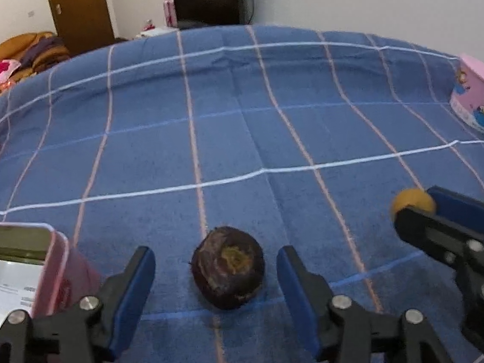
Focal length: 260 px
In the real world, how wide is the dark purple wrinkled fruit located at x=228, y=262? A rough figure will do.

4 centimeters

What's the distance from my viewpoint to the dark purple wrinkled fruit located at x=228, y=262?
[a] 8 centimeters [b] 18 centimeters [c] 5 centimeters [d] 12 centimeters

[d] 12 centimeters

Depth to the brown fruit located at x=419, y=199, please.
[a] 5 centimeters [b] 21 centimeters [c] 10 centimeters [d] 40 centimeters

[c] 10 centimeters

